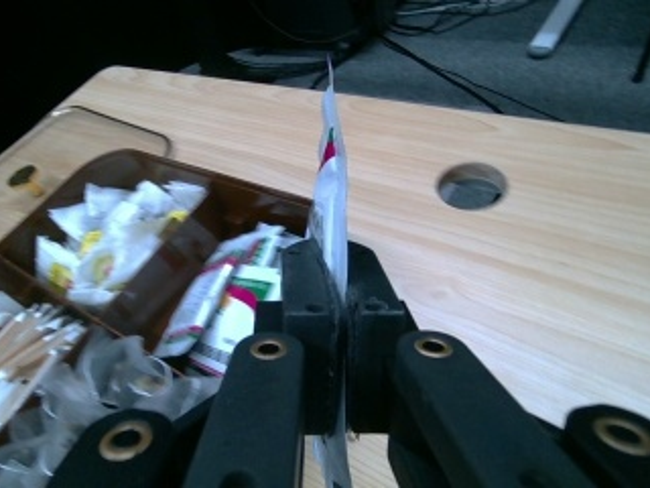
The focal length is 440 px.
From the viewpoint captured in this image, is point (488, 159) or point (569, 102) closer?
point (488, 159)

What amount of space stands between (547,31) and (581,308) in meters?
1.527

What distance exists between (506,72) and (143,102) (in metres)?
1.273

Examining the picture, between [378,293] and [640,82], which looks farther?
[640,82]

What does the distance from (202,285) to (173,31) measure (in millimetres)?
1600

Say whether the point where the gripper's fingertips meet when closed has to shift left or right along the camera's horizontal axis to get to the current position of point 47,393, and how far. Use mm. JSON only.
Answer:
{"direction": "left", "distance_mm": 156}

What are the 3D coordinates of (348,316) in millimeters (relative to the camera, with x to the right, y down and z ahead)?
(4, 13, 81)

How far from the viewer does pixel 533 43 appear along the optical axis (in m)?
1.461

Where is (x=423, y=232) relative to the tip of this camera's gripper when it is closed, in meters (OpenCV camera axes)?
(0.070, -0.014, 0.209)

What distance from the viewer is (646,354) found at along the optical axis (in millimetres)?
246

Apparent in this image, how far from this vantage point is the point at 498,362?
25.7 cm

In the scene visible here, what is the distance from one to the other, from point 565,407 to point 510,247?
0.342 ft

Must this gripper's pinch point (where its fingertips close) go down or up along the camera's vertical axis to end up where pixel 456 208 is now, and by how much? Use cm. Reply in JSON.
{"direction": "up", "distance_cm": 3.2}

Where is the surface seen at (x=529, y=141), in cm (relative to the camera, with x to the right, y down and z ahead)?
(15.7, -8.0, 35.6)

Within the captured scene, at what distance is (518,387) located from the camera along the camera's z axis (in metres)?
0.247

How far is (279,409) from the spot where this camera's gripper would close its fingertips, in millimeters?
58

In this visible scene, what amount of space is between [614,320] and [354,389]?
0.788 feet

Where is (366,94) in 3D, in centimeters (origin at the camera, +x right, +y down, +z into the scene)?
(14.0, -51.4, 153.4)

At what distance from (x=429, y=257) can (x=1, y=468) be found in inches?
10.95

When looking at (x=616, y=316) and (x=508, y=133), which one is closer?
(x=616, y=316)

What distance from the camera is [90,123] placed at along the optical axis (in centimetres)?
52.2

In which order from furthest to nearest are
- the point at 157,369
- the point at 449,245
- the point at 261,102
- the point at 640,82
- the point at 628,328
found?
the point at 640,82
the point at 261,102
the point at 449,245
the point at 628,328
the point at 157,369

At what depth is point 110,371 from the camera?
23.0 cm

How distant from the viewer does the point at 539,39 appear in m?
1.463

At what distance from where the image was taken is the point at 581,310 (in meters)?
0.267

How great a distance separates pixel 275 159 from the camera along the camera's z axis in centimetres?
40.6

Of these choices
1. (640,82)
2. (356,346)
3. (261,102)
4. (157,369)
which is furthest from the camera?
(640,82)
